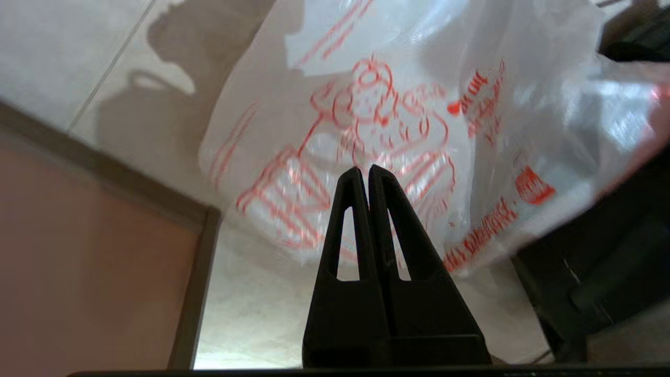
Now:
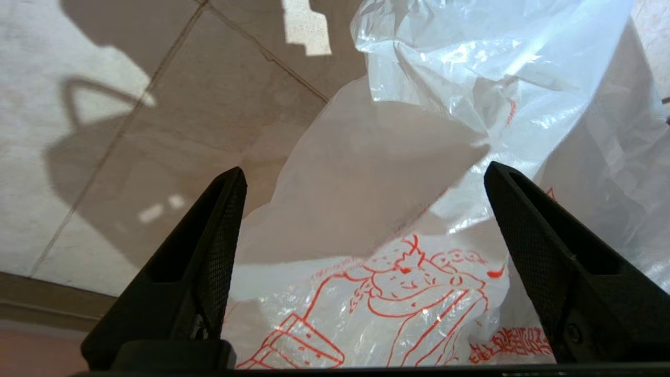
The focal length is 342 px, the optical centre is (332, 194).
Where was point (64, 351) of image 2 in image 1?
[89, 197]
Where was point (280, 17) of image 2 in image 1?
out of view
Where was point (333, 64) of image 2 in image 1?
out of view
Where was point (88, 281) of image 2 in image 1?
[114, 143]
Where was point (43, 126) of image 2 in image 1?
out of view
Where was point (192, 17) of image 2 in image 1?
out of view
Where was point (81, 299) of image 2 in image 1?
[106, 162]
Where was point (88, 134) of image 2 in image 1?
out of view
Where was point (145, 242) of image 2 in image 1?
[166, 107]
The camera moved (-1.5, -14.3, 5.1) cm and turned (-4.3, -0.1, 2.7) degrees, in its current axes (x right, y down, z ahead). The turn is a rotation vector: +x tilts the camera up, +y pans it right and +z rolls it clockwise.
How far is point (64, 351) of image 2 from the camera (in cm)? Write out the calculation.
Same point in image 1: (89, 197)
Lens distortion: small
With the camera's turn undone = (89, 197) rotated by (4.3, 0.1, -2.7) degrees = (89, 183)
Disparity in y = 183 - 351 = -168 px
Pixels from centre = 183 - 194 = -11 px
Depth = (focal length * move down - pixels from centre * move ahead) / disparity = (342 * (-14.3) - (-11) * 5.1) / (-168) = (-4890.6 - (-56.1)) / (-168) = -4834.5 / (-168) = 28.8 cm
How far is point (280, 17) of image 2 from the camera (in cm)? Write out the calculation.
Same point in image 1: out of view, so can't triangulate
Depth by eye ~ 19.0 cm
